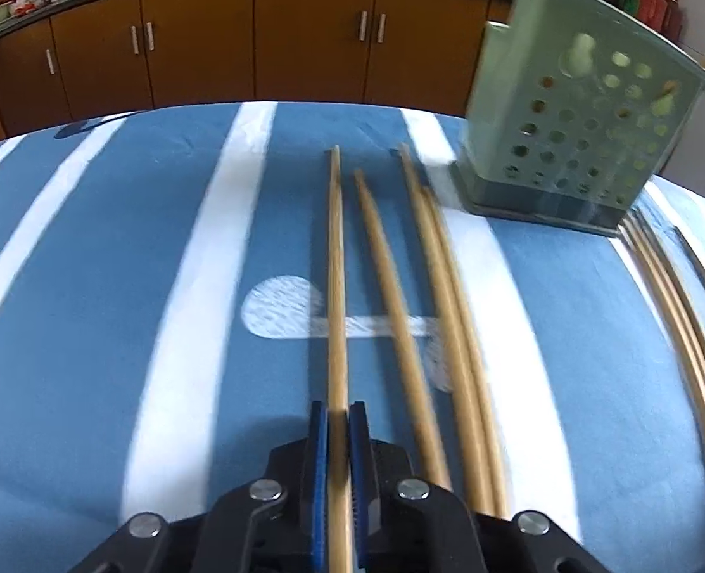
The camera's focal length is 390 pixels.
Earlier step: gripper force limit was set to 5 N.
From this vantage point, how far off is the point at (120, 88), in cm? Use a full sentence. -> In camera coordinates, the point at (120, 88) has a depth of 110.7 cm.
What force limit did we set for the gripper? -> 5 N
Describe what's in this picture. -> A black gripper is over a blue-and-white striped surface with several thin wooden sticks like chopsticks lying on it, a green perforated holder at the upper right, and brown cabinets behind.
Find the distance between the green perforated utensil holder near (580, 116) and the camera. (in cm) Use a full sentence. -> The picture puts the green perforated utensil holder near (580, 116) at a depth of 17.0 cm.
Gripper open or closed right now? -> Nearly closed, fingers around a stick
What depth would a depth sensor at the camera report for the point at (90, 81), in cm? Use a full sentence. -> The distance between the camera and the point at (90, 81) comes out to 105.2 cm.
